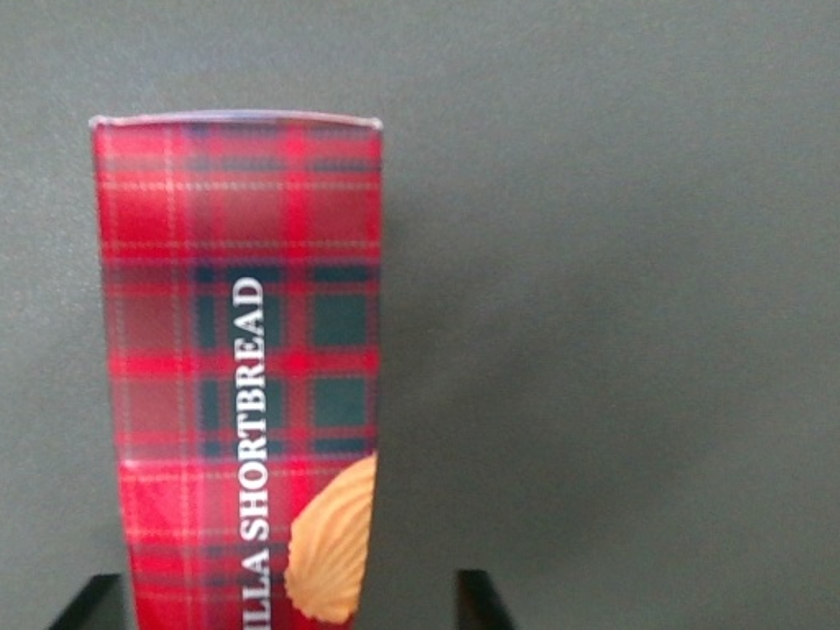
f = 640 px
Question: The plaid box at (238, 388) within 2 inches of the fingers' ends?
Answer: No.

